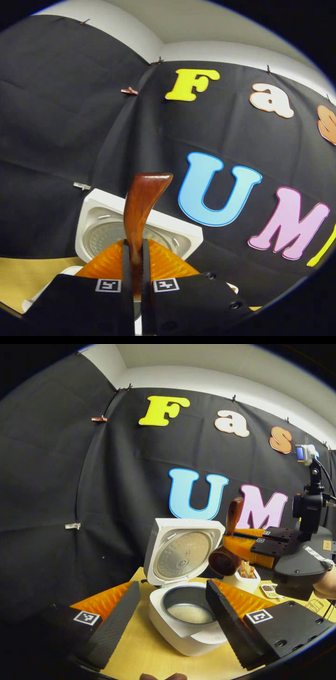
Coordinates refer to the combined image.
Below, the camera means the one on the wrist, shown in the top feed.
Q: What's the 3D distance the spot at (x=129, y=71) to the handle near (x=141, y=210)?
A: They're about 106.3 centimeters apart.
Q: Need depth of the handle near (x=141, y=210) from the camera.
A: The camera is 10.3 centimeters from the handle near (x=141, y=210).
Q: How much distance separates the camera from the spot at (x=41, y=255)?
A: Maybe 64.3 centimeters.
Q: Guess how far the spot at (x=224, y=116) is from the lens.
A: That's 64.3 centimeters.
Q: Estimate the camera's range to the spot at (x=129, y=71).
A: Looks like 79.4 centimeters.
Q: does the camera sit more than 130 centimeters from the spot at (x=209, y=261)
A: Nope.
